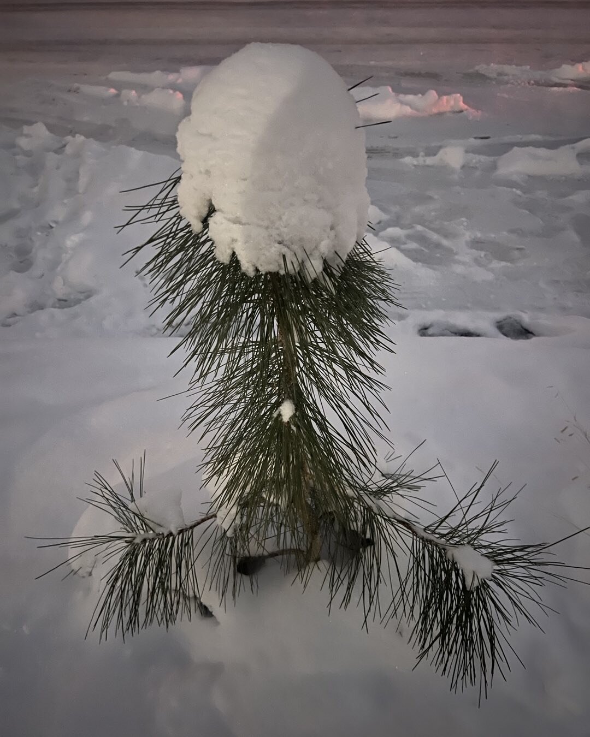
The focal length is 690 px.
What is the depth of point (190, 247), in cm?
78.6
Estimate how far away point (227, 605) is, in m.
1.03
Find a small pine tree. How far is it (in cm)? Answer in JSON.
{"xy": [306, 460], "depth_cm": 87.5}
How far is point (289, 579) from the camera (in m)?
1.05
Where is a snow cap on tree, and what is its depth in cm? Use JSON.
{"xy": [275, 160], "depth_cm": 70.0}
